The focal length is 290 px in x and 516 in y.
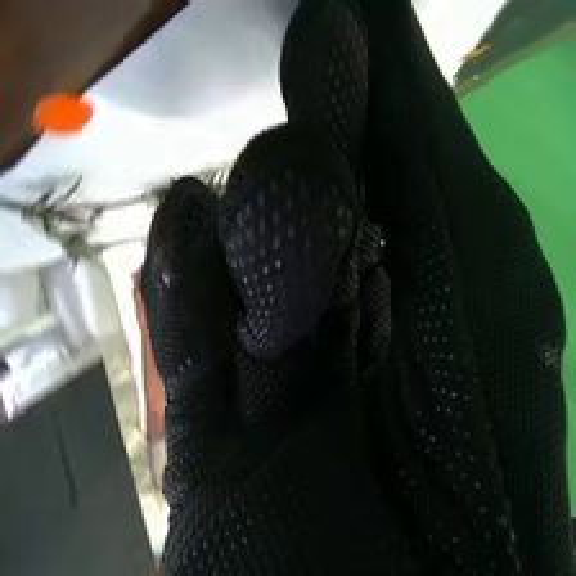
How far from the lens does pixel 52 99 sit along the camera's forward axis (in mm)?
77

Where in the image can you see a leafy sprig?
(70, 217)

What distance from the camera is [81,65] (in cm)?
7.0

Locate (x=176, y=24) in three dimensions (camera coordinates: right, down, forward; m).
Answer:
(-0.028, -0.036, 0.071)

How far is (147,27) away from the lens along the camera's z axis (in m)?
0.068

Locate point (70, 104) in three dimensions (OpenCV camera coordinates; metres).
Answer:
(-0.061, -0.029, 0.080)

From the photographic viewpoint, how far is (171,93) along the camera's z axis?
3.78 inches

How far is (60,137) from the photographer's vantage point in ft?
0.303

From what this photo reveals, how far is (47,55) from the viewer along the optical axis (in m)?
0.065

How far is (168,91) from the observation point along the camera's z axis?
0.309ft

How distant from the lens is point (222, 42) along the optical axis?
8.3 cm
